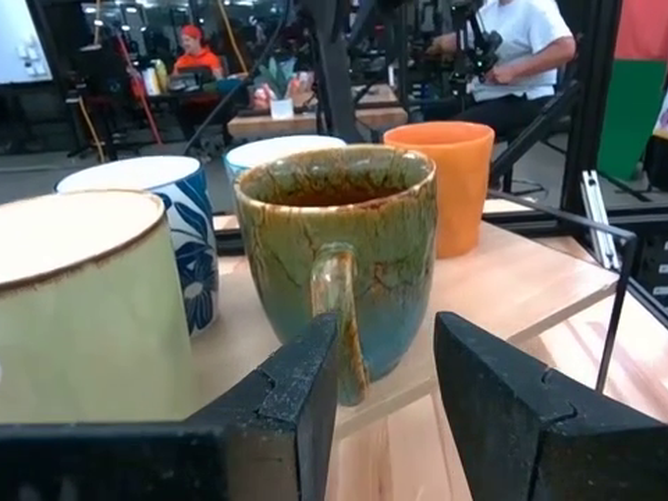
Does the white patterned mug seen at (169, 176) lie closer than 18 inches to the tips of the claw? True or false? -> True
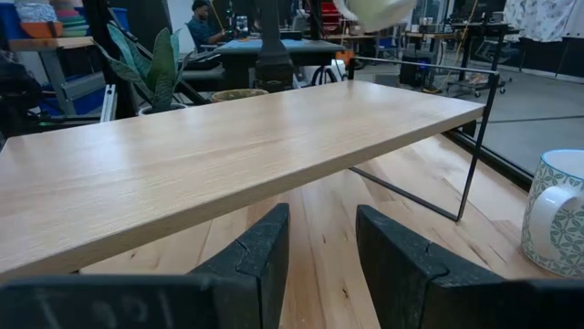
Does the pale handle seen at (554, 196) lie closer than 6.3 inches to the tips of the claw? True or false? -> False
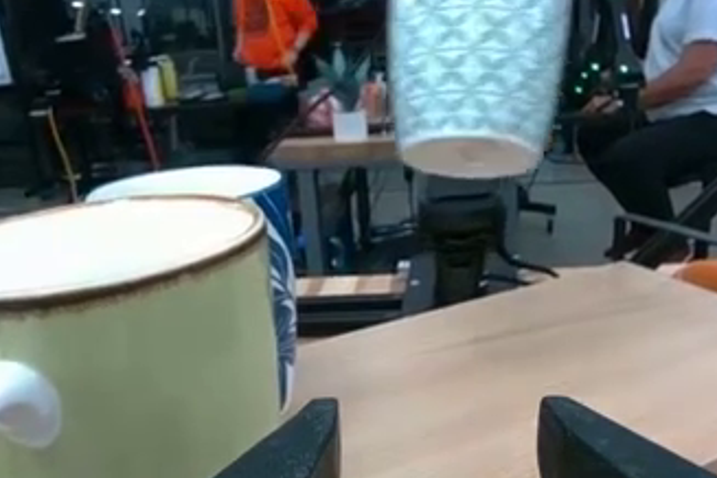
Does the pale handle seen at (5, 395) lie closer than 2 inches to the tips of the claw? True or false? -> False
